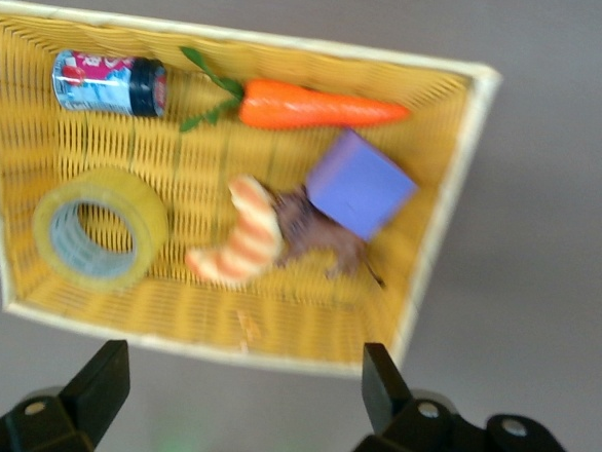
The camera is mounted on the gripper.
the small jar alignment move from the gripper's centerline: 102 mm left / 135 mm up
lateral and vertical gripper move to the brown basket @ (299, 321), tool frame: 38 mm right / 88 mm down
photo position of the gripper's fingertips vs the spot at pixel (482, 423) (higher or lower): higher
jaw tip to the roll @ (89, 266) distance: 278 mm
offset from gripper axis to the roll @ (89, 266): 168 mm left / 24 mm down
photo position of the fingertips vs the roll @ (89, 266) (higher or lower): lower
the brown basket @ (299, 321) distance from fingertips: 261 mm
